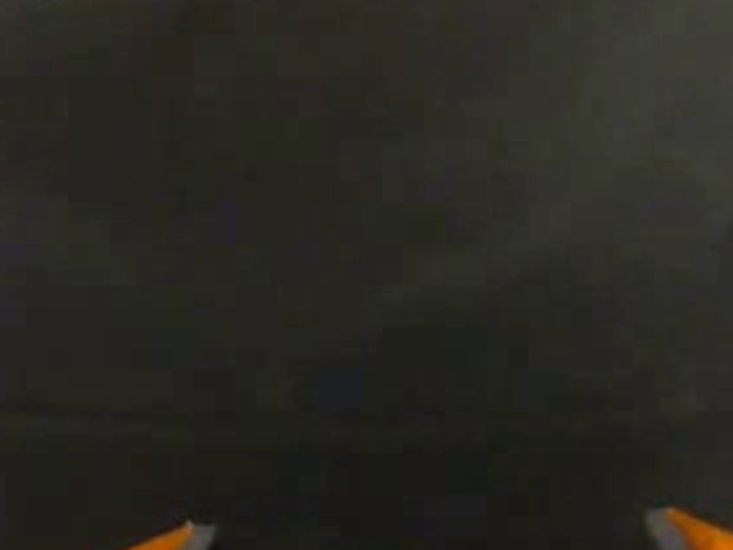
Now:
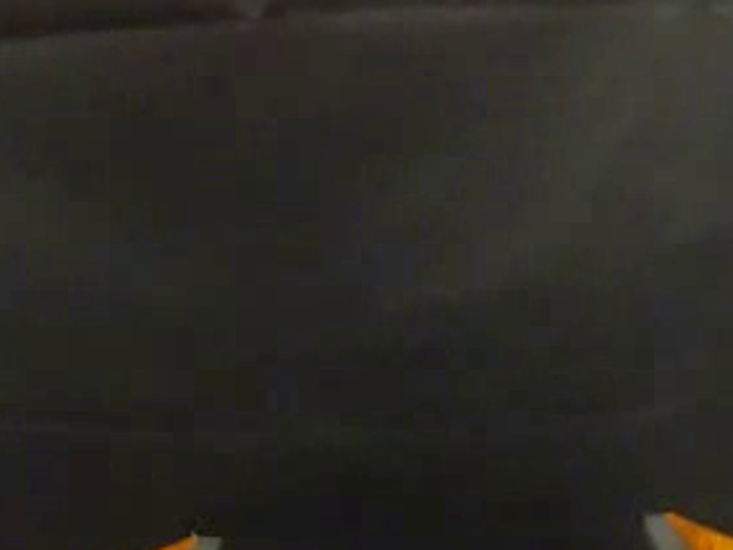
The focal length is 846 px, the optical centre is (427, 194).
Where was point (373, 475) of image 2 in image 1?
[367, 472]
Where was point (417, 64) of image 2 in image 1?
[416, 24]
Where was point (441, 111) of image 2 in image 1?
[444, 80]
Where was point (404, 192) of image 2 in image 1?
[400, 173]
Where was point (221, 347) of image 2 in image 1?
[196, 340]
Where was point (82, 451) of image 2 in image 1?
[55, 444]
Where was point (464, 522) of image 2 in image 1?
[465, 518]
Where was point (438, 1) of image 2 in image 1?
out of view
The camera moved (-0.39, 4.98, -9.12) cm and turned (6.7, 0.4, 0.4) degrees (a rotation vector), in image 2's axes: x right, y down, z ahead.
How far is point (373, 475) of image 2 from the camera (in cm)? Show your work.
Match in image 1: (367, 472)
Lens distortion: too large to triangulate
Depth ≈ 71.2 cm
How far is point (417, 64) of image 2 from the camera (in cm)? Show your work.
Match in image 1: (416, 24)
Lens distortion: too large to triangulate
Depth ≈ 60.4 cm
